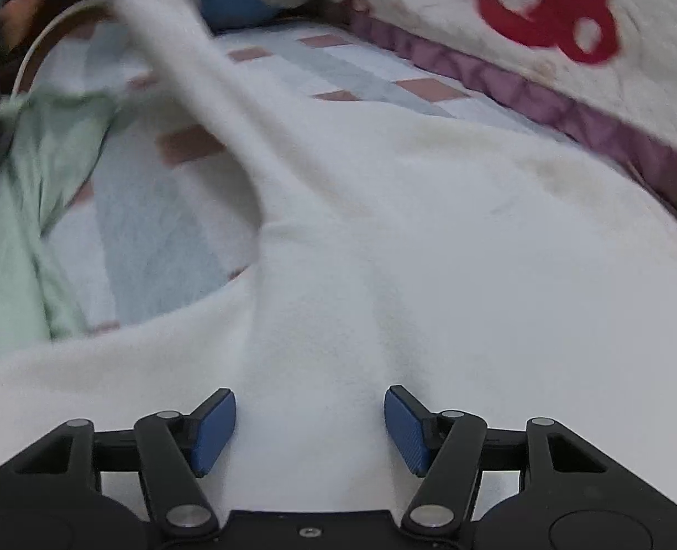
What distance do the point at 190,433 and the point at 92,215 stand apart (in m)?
0.23

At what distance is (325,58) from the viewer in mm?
498

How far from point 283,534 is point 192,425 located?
0.05 meters

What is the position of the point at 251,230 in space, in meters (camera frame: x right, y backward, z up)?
(-0.051, -0.239, 0.027)

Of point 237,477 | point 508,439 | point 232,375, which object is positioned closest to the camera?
point 508,439

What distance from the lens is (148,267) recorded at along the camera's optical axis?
216mm

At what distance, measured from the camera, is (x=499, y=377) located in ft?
0.50

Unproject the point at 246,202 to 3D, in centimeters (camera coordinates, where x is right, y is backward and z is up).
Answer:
(-5.9, -25.7, 4.7)

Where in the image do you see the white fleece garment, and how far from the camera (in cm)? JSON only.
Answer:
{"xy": [425, 264], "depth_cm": 18.6}

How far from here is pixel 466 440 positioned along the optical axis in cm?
8.0

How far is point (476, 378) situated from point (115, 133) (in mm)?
374

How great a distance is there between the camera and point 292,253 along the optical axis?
180mm

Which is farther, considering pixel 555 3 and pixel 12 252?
pixel 555 3

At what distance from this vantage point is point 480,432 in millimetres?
84

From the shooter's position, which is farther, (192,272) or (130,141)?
(130,141)

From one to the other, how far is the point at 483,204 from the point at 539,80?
257mm

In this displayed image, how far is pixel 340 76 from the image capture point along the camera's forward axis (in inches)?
17.49

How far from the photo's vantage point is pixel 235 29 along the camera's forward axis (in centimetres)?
64.0
